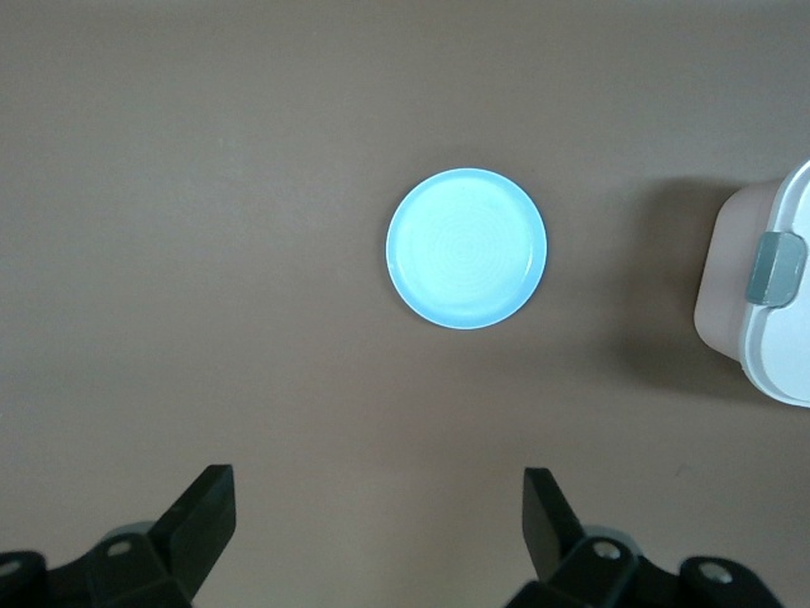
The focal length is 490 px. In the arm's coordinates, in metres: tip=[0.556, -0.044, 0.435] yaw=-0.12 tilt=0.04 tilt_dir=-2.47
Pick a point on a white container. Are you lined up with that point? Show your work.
White container: pixel (752, 310)
Spot straight below the gripper: (410, 319)
Offset right in the picture ≈ 0.316 m
Offset up in the picture ≈ 0.023 m
Picture right, in the arm's axes = (cos(yaw), sin(yaw)) = (cos(-0.12), sin(-0.12)) = (0.993, -0.120)
Picture up, in the arm's axes = (-sin(yaw), cos(yaw)) = (0.120, 0.993)
Move = offset right × picture right + offset up × picture up = 0.316 × (0.993, -0.120) + 0.023 × (0.120, 0.993) = (0.317, -0.015) m
New position = tip + move = (0.556, -0.044) + (0.317, -0.015) = (0.873, -0.059) m
Length of the move = √(0.317² + (-0.015)²) = 0.317 m
Lined up (within 0.02 m)? 0.317 ≥ 0.02, so no
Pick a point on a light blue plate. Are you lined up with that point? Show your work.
Light blue plate: pixel (465, 246)
Spot straight below the gripper: (410, 319)
Offset right in the picture ≈ 0.067 m
Offset up in the picture ≈ 0.087 m
Picture right, in the arm's axes = (cos(yaw), sin(yaw)) = (cos(-0.12), sin(-0.12)) = (0.993, -0.120)
Picture up, in the arm's axes = (-sin(yaw), cos(yaw)) = (0.120, 0.993)
Move = offset right × picture right + offset up × picture up = 0.067 × (0.993, -0.120) + 0.087 × (0.120, 0.993) = (0.077, 0.078) m
New position = tip + move = (0.556, -0.044) + (0.077, 0.078) = (0.633, 0.034) m
Length of the move = √(0.077² + 0.078²) = 0.110 m
Lined up (within 0.02 m)? 0.110 ≥ 0.02, so no
